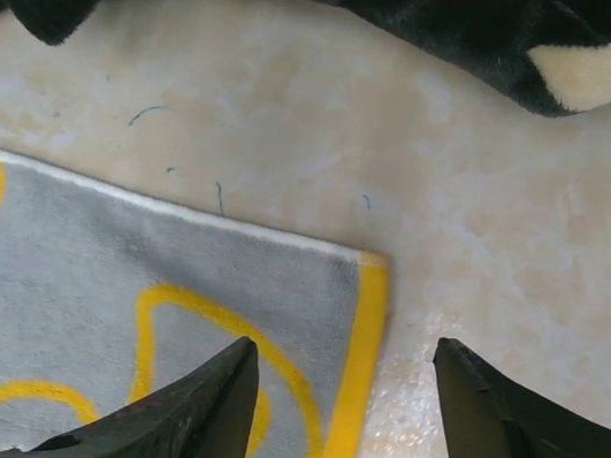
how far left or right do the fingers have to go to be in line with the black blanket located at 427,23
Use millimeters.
Probably 27 mm to the right.
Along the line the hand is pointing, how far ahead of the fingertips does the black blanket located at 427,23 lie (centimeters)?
10.2 cm.
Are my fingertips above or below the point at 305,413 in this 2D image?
The fingertips appear above the point at 305,413 in the 2D image.
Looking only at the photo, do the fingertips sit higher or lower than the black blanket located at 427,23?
In the photo, the fingertips appear lower than the black blanket located at 427,23.
